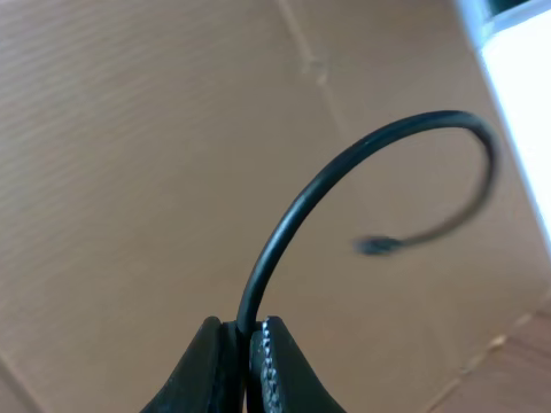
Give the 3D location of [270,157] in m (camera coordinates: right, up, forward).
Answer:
(-0.006, 0.049, 0.377)

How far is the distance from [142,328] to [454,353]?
1.281 feet

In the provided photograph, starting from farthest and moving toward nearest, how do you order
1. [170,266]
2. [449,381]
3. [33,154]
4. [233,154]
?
[449,381], [233,154], [170,266], [33,154]

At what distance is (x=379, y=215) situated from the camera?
1.434 ft

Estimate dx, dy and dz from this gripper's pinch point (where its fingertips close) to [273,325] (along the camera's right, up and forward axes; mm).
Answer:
(8, 6, -8)

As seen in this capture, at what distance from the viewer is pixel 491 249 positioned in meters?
0.511

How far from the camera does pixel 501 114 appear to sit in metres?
0.505

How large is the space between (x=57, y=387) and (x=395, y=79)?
0.459 m

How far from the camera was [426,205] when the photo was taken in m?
0.465

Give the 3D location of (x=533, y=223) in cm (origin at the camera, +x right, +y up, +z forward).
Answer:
(35.3, -2.3, 53.8)

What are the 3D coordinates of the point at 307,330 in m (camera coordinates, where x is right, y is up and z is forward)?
(0.033, -0.134, 0.404)

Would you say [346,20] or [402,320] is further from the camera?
[402,320]

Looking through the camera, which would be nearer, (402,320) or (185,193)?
(185,193)

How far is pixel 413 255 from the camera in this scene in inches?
18.13

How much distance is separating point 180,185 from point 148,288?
0.099 meters

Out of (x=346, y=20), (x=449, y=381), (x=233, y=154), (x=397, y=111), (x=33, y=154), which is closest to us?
(x=33, y=154)

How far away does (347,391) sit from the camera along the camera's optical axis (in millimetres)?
429

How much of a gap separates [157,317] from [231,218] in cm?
11.5

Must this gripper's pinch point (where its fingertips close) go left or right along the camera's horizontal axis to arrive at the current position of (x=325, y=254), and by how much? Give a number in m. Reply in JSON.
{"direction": "right", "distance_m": 0.062}

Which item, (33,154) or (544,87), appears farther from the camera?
(544,87)

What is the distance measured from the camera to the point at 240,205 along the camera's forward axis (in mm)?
366

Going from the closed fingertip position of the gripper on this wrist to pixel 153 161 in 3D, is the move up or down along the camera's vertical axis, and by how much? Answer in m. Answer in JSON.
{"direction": "up", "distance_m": 0.075}

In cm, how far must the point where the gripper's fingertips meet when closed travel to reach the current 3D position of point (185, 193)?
26.3

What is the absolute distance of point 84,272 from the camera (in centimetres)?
30.7

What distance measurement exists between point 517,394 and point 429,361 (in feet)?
0.305

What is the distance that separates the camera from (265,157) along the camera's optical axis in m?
0.375

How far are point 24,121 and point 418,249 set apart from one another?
43.1 centimetres
